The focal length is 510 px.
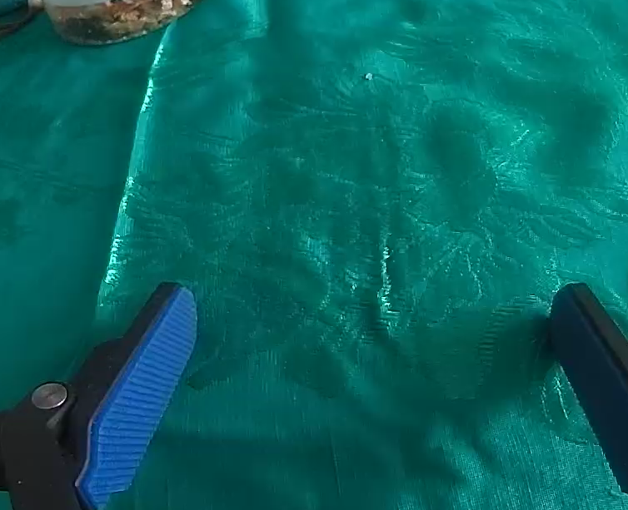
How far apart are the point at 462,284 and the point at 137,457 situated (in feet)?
0.270

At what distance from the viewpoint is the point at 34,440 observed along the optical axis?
6.7cm

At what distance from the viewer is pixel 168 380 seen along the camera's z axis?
0.103 m

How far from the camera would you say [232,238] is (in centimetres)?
13.4

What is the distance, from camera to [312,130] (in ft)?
0.488

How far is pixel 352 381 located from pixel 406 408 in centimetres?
1.3

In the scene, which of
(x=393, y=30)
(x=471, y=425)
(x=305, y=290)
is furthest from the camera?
(x=393, y=30)

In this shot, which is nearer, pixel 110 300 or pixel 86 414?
pixel 86 414

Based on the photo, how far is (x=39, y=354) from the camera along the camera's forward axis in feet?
0.409

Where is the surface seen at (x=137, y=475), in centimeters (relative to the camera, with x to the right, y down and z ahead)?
(-4.1, 5.2, 10.7)

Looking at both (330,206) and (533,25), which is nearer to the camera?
(330,206)

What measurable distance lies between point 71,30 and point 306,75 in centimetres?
10.2

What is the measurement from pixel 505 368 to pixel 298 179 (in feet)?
0.243

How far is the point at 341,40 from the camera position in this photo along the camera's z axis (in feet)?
0.547

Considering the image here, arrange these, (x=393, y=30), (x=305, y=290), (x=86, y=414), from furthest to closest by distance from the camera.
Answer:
(x=393, y=30)
(x=305, y=290)
(x=86, y=414)

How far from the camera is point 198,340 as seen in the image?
0.122 m

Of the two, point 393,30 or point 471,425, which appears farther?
point 393,30

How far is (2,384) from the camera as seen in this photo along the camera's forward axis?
0.121 meters

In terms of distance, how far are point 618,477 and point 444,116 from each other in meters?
0.112

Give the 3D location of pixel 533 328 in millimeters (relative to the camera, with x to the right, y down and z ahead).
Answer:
(51, 19, 113)

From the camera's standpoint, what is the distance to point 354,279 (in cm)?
12.5

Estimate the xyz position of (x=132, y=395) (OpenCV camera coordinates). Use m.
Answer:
(-0.032, 0.026, 0.085)
